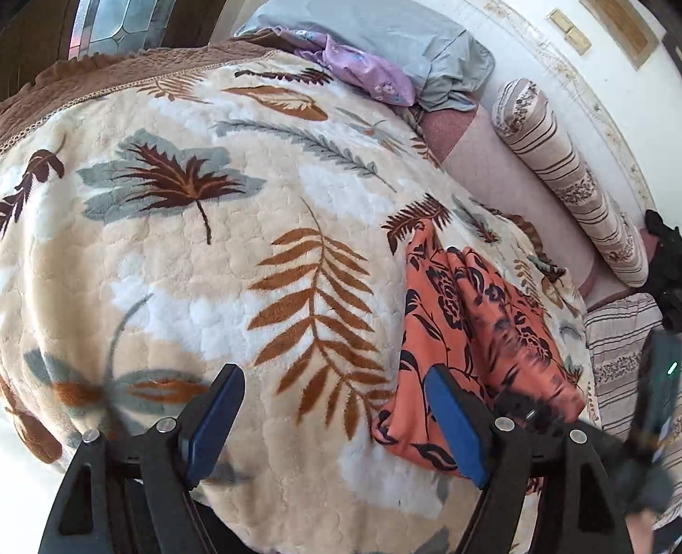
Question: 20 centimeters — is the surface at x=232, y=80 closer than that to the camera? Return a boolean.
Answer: False

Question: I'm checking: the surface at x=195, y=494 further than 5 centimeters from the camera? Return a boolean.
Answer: True

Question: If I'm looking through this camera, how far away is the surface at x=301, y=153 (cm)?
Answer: 31.0 centimeters or so.

